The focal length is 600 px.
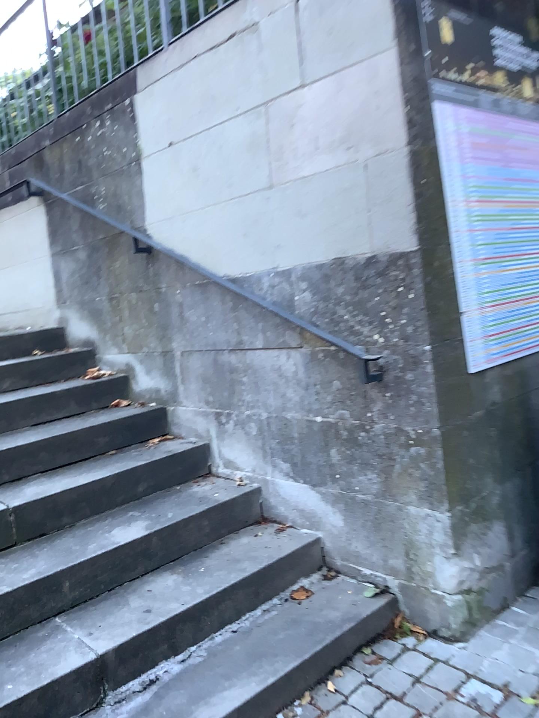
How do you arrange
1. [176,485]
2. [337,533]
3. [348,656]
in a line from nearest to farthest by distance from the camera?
[348,656] < [337,533] < [176,485]

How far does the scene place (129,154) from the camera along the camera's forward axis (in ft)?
10.1

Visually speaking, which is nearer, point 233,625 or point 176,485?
point 233,625

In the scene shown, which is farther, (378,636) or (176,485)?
(176,485)

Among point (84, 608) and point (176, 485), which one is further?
point (176, 485)

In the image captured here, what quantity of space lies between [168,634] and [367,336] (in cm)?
117

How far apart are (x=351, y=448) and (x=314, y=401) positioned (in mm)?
233

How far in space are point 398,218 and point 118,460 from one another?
1.56m

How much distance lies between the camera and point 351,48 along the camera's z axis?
201 cm

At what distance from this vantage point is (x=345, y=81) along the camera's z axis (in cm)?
204

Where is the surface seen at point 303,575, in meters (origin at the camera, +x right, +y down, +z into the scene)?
(0.13, 0.84, 2.25)

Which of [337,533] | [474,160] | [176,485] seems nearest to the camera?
[474,160]

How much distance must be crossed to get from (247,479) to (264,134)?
4.75ft

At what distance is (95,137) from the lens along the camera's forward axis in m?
3.27

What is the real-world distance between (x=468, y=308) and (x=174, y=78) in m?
1.71

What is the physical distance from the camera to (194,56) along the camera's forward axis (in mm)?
2621

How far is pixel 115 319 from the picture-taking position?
10.9 feet

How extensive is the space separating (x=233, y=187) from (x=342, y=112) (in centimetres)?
62

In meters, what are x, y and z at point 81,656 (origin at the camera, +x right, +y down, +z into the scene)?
(-0.53, 0.87, 1.71)

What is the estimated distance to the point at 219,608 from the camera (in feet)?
6.59

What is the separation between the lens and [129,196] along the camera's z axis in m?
3.10

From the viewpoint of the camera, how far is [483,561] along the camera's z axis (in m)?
2.01

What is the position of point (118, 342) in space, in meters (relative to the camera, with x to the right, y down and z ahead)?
(-0.83, -0.05, 3.32)
